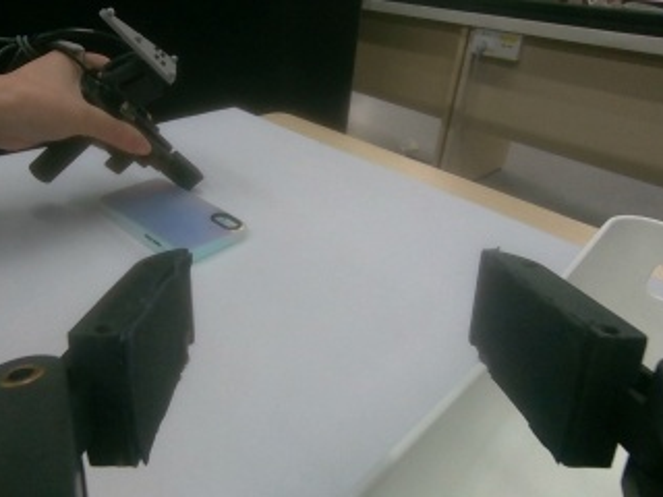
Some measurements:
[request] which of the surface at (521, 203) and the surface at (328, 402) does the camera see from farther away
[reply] The surface at (521, 203)
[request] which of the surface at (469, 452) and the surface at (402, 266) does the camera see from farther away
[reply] The surface at (402, 266)
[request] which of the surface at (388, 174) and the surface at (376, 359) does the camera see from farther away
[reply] The surface at (388, 174)
